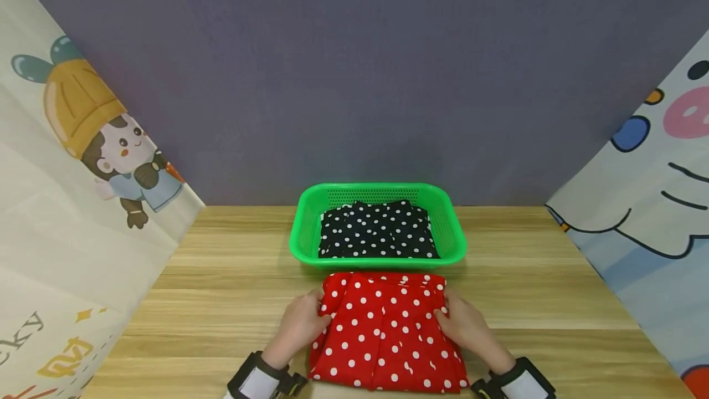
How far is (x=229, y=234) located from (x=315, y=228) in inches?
8.93

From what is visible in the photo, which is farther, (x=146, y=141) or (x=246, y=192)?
(x=246, y=192)

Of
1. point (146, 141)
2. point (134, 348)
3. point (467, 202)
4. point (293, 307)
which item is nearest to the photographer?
point (293, 307)

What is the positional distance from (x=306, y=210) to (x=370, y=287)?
0.265 metres

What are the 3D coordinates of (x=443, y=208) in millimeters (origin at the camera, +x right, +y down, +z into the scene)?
(224, 25, 636)

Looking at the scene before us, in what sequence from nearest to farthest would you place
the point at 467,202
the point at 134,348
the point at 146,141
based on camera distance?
the point at 134,348, the point at 146,141, the point at 467,202

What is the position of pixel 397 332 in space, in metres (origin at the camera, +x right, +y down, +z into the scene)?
(0.081, 0.264, 0.463)

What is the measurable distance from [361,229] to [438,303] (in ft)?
0.805

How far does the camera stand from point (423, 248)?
0.573m

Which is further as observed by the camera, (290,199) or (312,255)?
(290,199)

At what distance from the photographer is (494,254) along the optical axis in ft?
2.069

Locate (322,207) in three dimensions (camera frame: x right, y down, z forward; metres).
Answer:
(-0.081, 0.023, 0.707)

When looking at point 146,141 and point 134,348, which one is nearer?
point 134,348

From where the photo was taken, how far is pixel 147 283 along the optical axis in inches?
22.57

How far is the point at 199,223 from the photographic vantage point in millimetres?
713

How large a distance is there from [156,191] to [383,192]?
544 mm

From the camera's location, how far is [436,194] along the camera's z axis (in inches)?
25.76

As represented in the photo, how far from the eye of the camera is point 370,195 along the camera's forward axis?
699mm

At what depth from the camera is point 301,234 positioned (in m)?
0.597

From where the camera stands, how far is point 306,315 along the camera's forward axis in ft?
1.359

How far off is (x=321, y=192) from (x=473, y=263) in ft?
1.379

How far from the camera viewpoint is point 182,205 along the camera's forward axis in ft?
2.225

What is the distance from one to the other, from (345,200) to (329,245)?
165 mm
